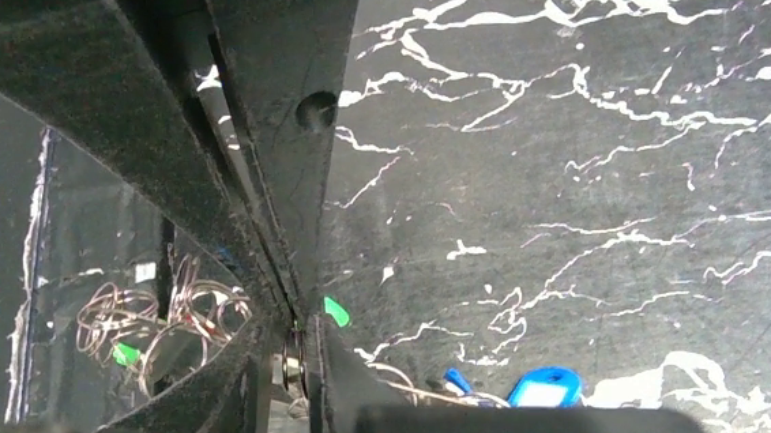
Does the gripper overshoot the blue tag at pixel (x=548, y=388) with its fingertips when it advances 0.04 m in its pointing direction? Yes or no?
Yes
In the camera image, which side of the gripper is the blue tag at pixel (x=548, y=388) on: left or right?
Right
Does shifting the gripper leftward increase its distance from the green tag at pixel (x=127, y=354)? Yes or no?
No
